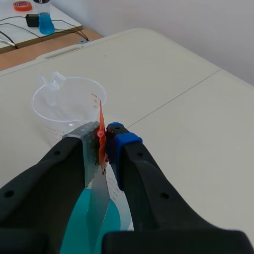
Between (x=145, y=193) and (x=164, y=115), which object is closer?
(x=145, y=193)

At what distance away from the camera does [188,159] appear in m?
0.331

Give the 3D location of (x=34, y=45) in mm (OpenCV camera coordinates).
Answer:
(-408, -362, 902)

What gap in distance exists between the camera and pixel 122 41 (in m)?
0.550

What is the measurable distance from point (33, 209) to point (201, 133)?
1.120ft

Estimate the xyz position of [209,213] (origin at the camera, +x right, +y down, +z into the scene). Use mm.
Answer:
(110, 115, 278)

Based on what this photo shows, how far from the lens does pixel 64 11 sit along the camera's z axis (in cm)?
114.2

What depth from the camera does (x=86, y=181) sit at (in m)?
0.111

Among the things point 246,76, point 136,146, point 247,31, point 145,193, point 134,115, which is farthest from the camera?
point 246,76

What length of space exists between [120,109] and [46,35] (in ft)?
2.526

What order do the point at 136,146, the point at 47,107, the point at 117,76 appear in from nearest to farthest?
the point at 136,146
the point at 47,107
the point at 117,76

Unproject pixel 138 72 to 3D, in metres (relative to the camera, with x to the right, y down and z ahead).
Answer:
(0.026, -0.122, 0.467)

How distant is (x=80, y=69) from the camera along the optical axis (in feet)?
1.485

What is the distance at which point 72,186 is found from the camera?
0.308ft

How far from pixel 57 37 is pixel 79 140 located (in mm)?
1014

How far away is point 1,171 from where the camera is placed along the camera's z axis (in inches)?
11.23

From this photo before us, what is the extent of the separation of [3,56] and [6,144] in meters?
0.683

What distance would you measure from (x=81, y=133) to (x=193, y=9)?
0.662 metres

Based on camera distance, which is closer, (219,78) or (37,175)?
(37,175)

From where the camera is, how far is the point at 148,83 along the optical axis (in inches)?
17.53

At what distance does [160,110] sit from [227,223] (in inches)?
8.32

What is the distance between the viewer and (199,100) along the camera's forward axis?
16.72 inches
